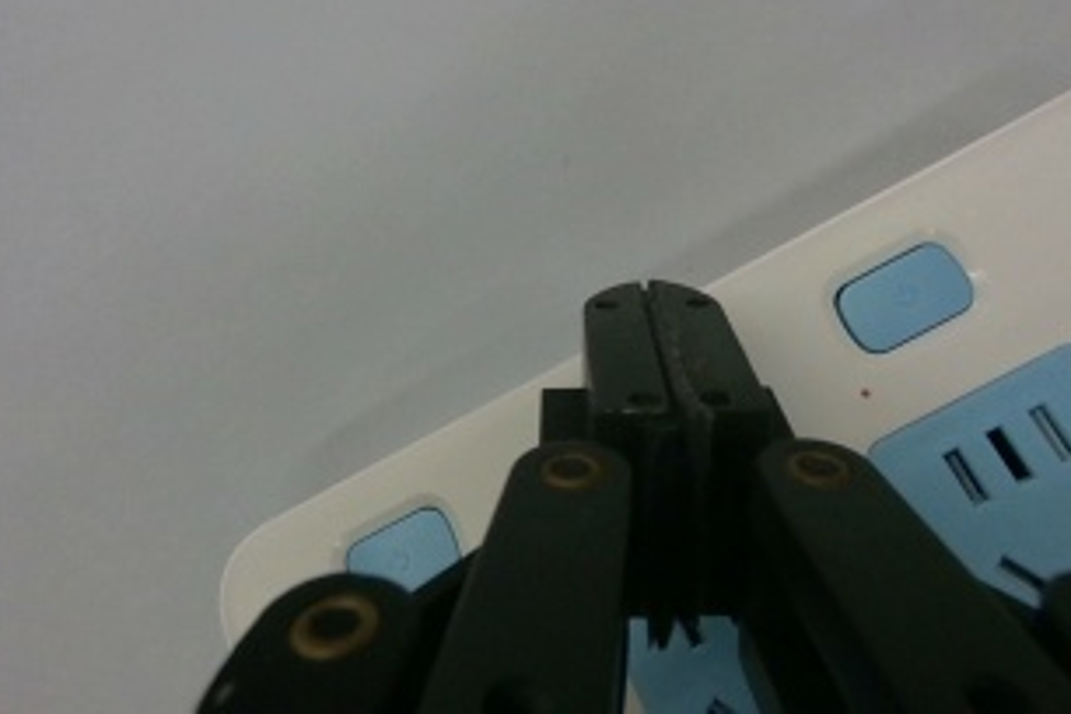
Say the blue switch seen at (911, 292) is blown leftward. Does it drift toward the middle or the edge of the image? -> the middle
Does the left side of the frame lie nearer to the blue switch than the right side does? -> no
